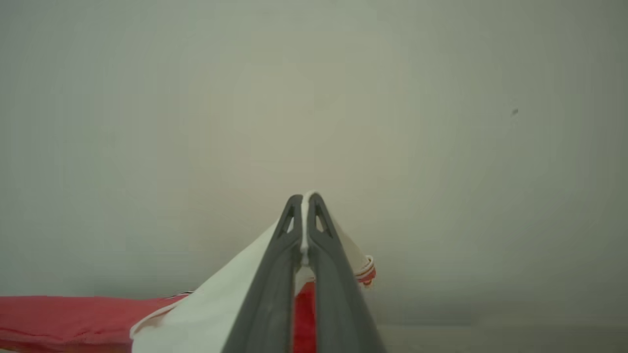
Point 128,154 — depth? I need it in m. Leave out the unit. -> 0.419
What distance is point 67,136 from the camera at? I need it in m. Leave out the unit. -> 0.430
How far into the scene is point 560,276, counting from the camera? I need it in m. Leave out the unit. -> 0.355
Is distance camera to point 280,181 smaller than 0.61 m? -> yes
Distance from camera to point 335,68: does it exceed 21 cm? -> yes
